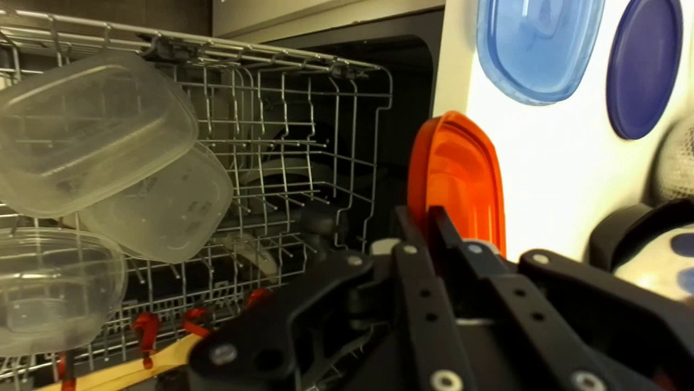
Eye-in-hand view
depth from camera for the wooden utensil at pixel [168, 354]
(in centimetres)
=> The depth is 58.4 centimeters.
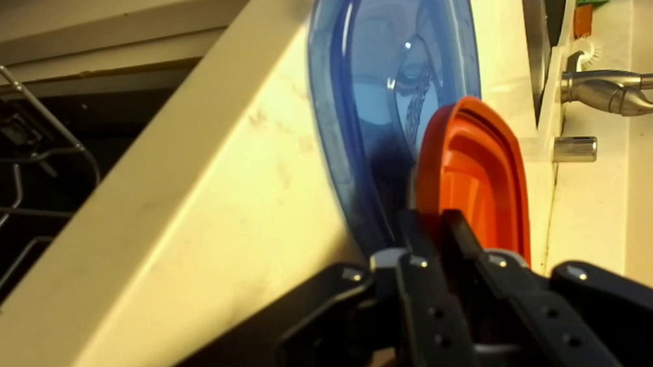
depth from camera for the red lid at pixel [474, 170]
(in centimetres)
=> The depth is 23.1 centimeters.
